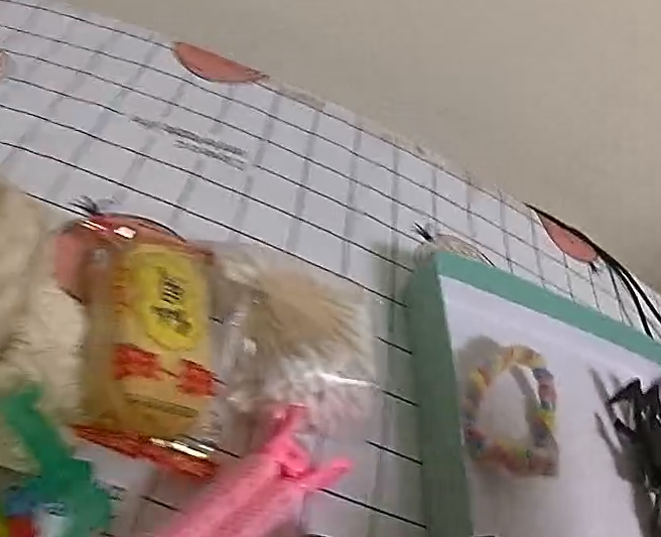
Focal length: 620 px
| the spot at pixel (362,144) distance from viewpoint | 41.1 cm |
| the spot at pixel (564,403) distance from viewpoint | 32.8 cm |
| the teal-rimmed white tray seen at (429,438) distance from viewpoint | 25.9 cm |
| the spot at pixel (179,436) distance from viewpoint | 20.0 cm |
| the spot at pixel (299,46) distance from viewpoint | 42.8 cm |
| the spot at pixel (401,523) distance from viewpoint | 23.5 cm |
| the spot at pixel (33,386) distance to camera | 18.1 cm |
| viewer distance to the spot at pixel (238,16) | 41.0 cm |
